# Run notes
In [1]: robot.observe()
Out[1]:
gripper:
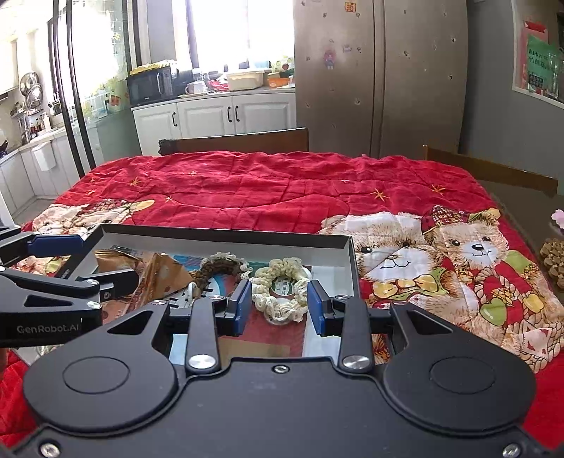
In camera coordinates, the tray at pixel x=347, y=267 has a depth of 0.241 m.
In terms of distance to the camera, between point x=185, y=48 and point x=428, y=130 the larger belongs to point x=185, y=48.
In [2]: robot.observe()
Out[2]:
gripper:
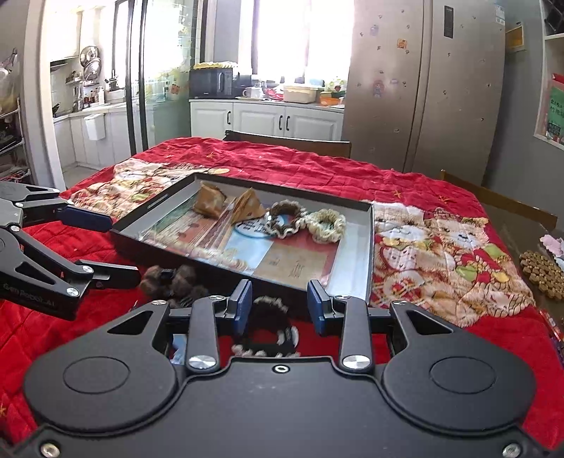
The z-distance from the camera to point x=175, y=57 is 1.874 m.
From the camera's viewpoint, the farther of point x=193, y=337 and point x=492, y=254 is point x=492, y=254.
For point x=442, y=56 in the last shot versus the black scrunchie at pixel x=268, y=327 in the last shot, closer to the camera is the black scrunchie at pixel x=268, y=327 in the last shot.
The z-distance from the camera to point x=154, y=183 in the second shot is 0.507 m.
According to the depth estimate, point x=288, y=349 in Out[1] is 0.191 m from the camera.
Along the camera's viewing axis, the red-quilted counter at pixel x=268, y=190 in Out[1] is 0.416 m out.
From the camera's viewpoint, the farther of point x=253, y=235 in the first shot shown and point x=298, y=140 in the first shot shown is point x=298, y=140 in the first shot shown.
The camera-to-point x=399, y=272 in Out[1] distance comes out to 0.257 m.
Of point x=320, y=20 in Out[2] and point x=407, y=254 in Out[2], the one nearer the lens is point x=407, y=254 in Out[2].
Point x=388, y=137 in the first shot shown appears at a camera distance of 1.214 m.
